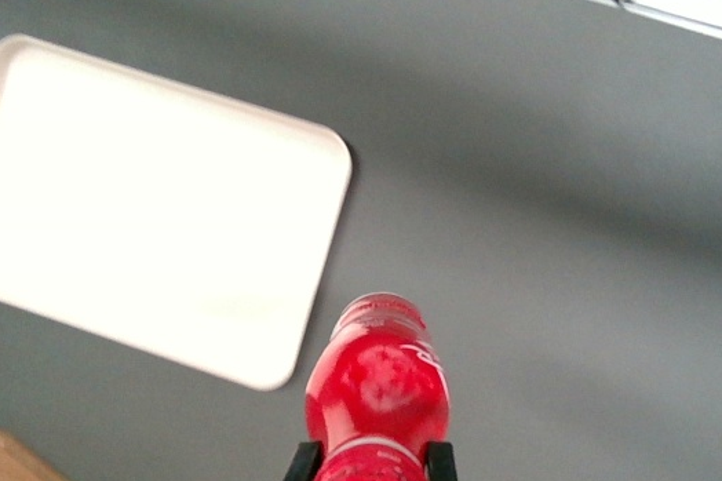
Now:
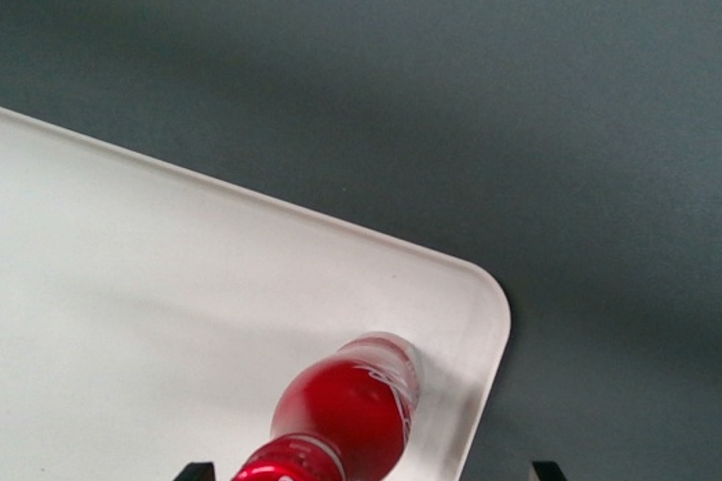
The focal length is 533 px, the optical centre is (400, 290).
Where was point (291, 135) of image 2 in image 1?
[221, 61]
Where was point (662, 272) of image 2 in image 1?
[446, 141]
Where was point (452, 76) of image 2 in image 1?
[318, 21]
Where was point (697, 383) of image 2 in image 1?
[468, 209]
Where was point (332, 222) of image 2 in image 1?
[248, 115]
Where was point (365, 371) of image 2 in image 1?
moved
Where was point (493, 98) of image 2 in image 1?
[344, 34]
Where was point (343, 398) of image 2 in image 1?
moved
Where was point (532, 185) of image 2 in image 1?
[368, 89]
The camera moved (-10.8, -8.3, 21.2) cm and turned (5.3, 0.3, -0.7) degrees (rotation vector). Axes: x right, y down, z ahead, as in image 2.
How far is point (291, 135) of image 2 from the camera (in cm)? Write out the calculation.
Match in image 1: (221, 61)
Lens distortion: small
Without the rotation = (221, 61) rotated by (-5.3, -0.3, 0.7) degrees = (227, 115)
Parallax in x = 227 - 291 = -64 px
Pixels from centre = 227 - 400 = -173 px
Depth = (focal length × move right - pixels from centre × move ahead) / parallax = (533 × (-10.8) - (-173) × 21.2) / (-64) = (-5756.4 - (-3667.6)) / (-64) = -2088.8 / (-64) = 32.6 cm
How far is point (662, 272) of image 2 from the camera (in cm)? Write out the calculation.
Match in image 1: (446, 141)
Lens distortion: small
Without the rotation = (446, 141) rotated by (-5.3, -0.3, 0.7) degrees = (444, 194)
Parallax in x = 444 - 662 = -218 px
Pixels from centre = 444 - 400 = 44 px
Depth = (focal length × move right - pixels from centre × move ahead) / parallax = (533 × (-10.8) - 44 × 21.2) / (-218) = (-5756.4 - 932.8) / (-218) = -6689.2 / (-218) = 30.7 cm
